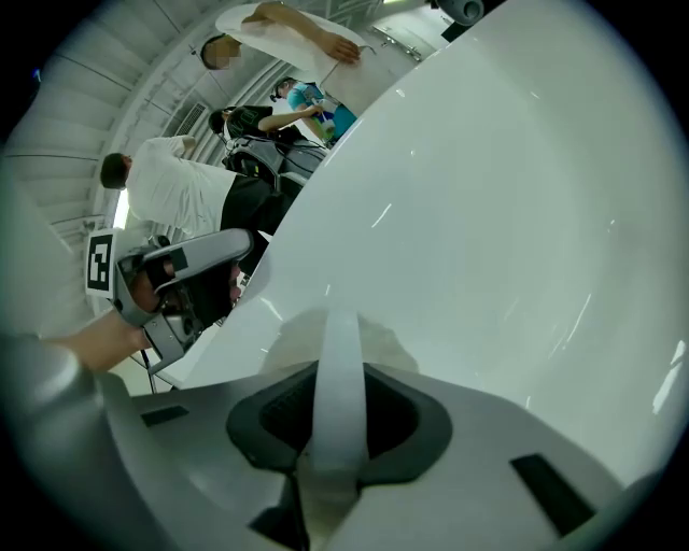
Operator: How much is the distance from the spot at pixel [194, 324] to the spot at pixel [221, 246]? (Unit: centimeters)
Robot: Roughly 9.8 centimeters in a straight line.
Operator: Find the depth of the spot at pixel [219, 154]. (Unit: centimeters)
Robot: Approximately 247.1 centimeters.
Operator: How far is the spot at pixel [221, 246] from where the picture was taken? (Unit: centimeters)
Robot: Somewhere near 12.3 centimeters.
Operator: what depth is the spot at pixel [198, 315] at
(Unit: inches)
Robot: The spot at pixel [198, 315] sits about 5.5 inches away.
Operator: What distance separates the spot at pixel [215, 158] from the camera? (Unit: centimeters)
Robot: 246.4 centimeters, roughly.
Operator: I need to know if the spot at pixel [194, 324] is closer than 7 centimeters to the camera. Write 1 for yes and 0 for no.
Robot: 0
